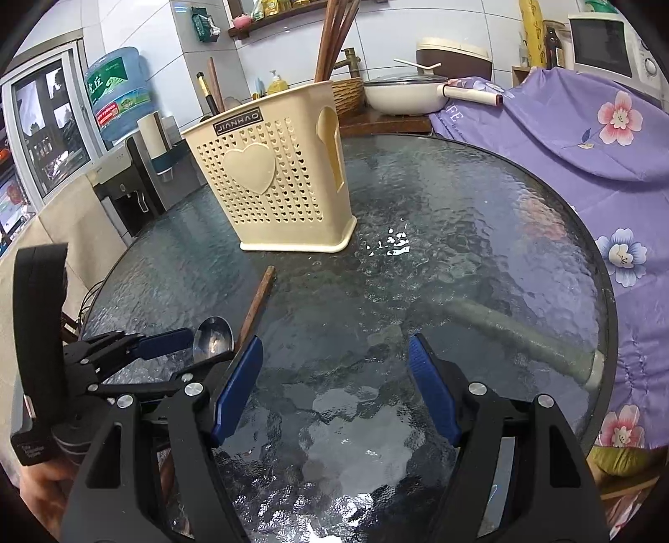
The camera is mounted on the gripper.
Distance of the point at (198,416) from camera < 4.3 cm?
No
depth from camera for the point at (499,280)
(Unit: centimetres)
Looks like 18.5 cm.
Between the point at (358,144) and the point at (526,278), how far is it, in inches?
That's roughly 18.2 in.
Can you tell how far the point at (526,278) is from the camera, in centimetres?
I'd estimate 17.7 cm.
